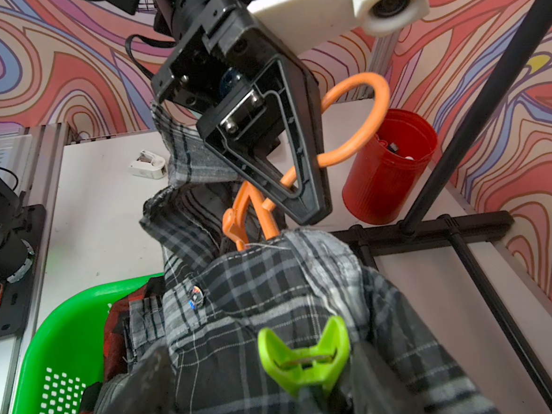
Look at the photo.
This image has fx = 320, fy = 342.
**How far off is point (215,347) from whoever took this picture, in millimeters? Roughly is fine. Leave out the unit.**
160

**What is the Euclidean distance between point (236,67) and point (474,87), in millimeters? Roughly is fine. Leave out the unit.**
591

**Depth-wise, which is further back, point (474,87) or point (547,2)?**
point (474,87)

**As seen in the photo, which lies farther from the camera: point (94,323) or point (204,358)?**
point (94,323)

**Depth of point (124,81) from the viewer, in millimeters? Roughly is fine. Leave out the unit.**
613

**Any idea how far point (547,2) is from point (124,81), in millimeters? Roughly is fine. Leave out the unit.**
647

